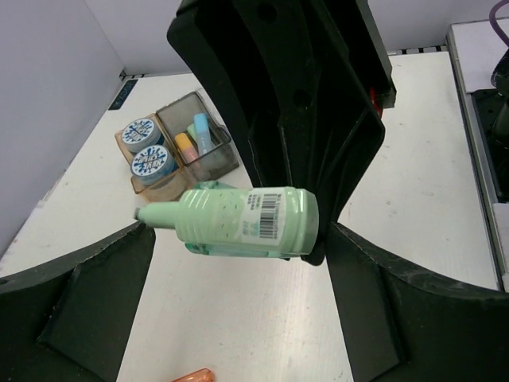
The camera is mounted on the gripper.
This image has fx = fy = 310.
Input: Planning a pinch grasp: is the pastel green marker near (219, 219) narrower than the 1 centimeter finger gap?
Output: No
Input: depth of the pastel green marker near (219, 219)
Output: Around 11 centimeters.
